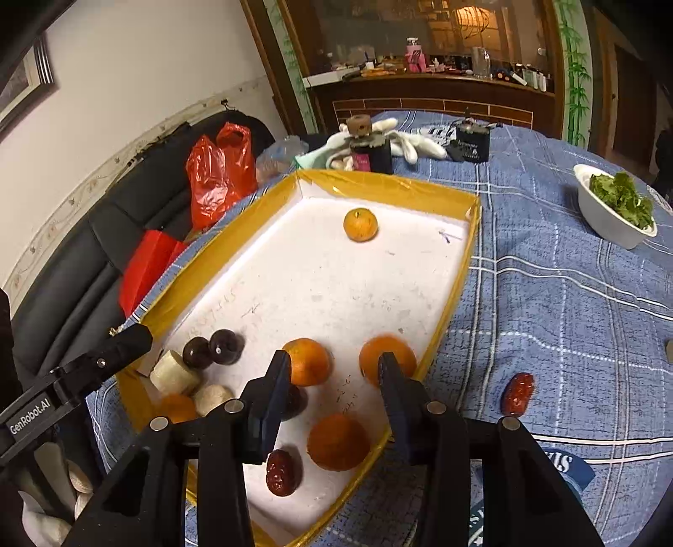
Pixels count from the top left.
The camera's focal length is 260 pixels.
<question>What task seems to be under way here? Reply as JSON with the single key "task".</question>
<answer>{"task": "sorting or picking up pieces of food on a table"}</answer>
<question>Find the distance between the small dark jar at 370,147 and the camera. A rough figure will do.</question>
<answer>about 300 millimetres</answer>
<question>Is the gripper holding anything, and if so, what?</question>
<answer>No, the gripper's jaws are open and do not appear to be holding anything.</answer>
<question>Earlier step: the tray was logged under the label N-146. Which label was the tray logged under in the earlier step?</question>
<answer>N-146</answer>
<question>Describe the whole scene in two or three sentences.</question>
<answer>A robot gripper reaches over a table covered with a blue patterned cloth, where a shallow white tray edged in yellow holds orange fruits and several dark round items. A white bowl of leafy greens, some white gloves and small dark containers are also on the table. Behind it are a black leather seat with red bags and a wooden counter crowded with bottles.</answer>
